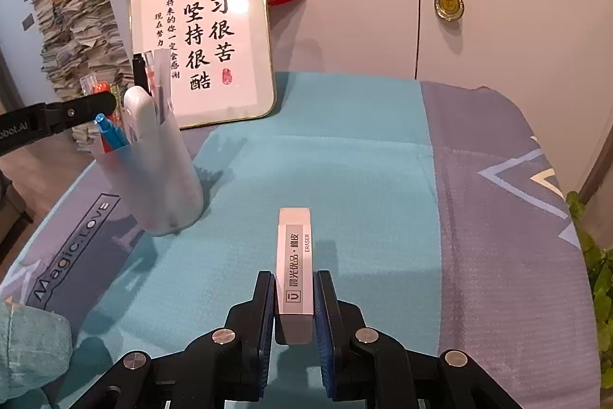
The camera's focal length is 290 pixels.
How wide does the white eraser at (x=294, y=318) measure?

Approximately 1.5 cm

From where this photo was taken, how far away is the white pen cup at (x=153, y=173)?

Approximately 20.0 cm

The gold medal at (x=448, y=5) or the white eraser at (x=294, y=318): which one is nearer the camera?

The white eraser

